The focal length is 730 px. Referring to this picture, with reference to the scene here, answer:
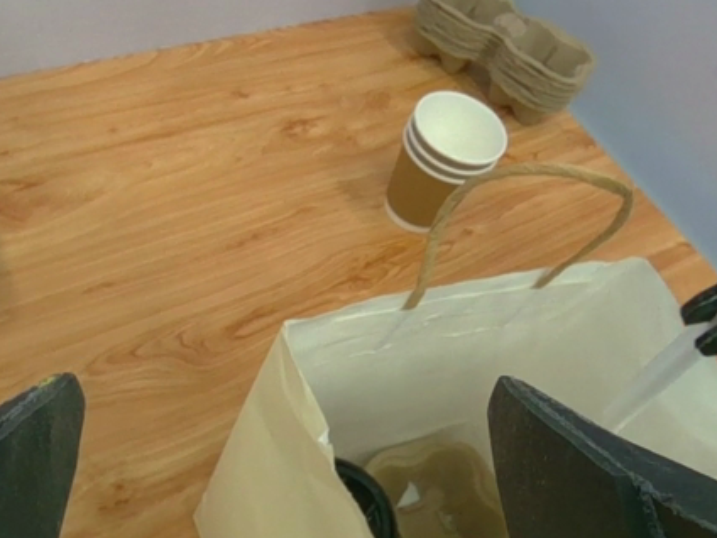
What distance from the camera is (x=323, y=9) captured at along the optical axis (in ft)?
2.922

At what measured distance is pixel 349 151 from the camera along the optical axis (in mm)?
784

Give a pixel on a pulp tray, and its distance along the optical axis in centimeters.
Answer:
(442, 515), 54.2 centimeters

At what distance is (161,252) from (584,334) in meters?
0.363

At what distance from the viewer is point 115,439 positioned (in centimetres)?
52.3

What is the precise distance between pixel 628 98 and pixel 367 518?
71.7 centimetres

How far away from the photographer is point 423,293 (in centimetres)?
34.5

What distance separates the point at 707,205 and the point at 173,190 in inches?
24.82

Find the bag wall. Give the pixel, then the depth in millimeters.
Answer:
[305,501], 308 millimeters

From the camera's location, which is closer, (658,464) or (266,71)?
(658,464)

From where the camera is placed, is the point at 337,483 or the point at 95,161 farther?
the point at 95,161

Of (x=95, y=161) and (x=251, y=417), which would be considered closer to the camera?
(x=251, y=417)

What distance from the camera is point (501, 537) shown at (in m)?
0.526

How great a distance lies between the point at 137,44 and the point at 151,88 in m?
0.055

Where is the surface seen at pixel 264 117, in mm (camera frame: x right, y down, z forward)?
(-101, -159, 772)

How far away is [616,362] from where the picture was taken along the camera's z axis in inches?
16.76

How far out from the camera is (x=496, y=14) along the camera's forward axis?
91.0 centimetres

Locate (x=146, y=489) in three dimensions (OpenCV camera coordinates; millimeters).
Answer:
(-154, 160, 509)

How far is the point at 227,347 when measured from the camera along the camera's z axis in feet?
1.965

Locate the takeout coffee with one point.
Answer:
(367, 505)
